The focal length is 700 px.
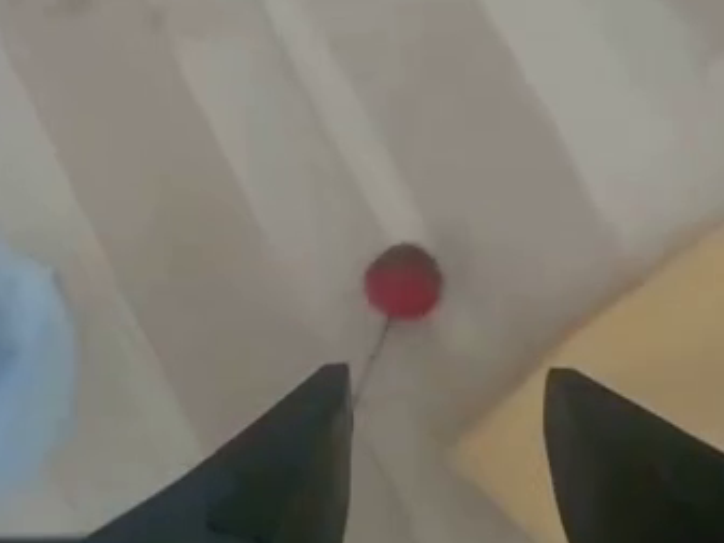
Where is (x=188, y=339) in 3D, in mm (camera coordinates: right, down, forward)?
(-55, 22, 224)

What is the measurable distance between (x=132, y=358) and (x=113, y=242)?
38 millimetres

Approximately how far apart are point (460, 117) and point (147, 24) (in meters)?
0.11

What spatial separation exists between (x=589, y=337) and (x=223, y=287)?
0.11 meters

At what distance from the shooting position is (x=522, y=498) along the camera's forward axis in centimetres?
18.4

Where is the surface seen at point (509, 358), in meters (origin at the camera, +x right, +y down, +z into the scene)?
(0.045, 0.027, 0.211)

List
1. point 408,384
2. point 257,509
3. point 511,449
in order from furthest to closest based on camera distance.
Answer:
point 408,384 > point 511,449 > point 257,509

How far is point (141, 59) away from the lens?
0.765 ft

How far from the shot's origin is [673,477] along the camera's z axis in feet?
0.22

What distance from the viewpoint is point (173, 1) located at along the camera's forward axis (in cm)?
23.3

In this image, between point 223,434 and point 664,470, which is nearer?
point 664,470

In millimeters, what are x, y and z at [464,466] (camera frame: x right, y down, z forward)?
(31, 60, 210)

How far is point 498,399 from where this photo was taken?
0.688ft

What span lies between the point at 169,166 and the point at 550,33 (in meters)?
0.13

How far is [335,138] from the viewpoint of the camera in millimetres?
223

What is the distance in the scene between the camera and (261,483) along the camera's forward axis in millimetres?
67

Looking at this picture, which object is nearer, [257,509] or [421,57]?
[257,509]

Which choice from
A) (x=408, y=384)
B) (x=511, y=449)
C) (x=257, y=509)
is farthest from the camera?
(x=408, y=384)

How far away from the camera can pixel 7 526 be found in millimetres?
226

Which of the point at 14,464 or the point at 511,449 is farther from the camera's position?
the point at 14,464

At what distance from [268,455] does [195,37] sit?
0.19 metres

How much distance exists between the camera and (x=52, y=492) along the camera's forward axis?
22.5 centimetres

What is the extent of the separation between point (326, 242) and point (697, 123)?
120mm
